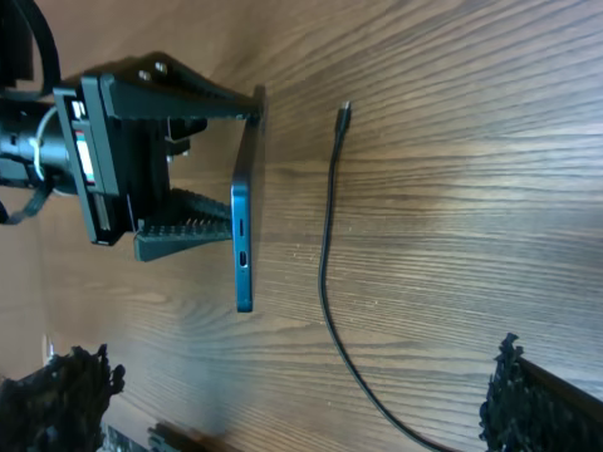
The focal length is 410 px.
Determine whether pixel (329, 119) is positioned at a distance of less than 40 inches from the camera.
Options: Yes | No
Yes
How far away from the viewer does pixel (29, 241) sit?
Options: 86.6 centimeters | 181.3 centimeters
86.6 centimeters
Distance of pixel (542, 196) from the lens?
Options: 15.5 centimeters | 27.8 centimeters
27.8 centimeters
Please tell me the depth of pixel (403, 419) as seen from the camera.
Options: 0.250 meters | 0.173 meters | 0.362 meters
0.362 meters
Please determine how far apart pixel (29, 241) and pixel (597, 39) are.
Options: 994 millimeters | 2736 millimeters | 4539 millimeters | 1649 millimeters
994 millimeters
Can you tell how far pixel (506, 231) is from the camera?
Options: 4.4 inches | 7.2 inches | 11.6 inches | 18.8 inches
11.6 inches
